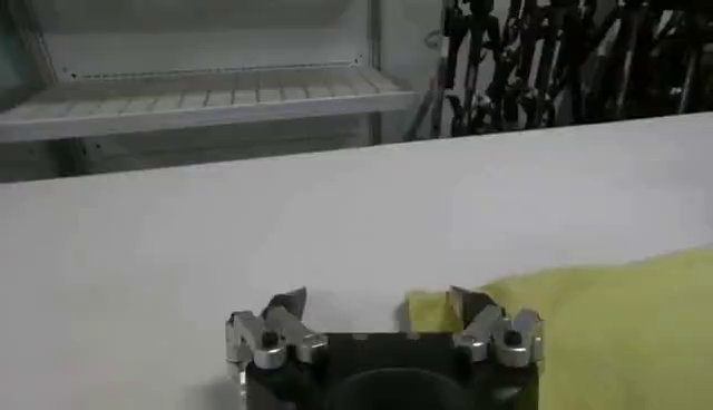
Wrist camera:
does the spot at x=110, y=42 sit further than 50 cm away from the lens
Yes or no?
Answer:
yes
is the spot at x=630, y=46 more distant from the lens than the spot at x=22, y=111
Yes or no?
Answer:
yes
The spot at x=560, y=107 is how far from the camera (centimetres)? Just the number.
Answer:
129.6
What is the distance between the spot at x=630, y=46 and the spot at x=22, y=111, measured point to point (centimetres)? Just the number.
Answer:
159.7
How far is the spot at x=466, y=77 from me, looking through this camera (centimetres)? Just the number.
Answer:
101.9
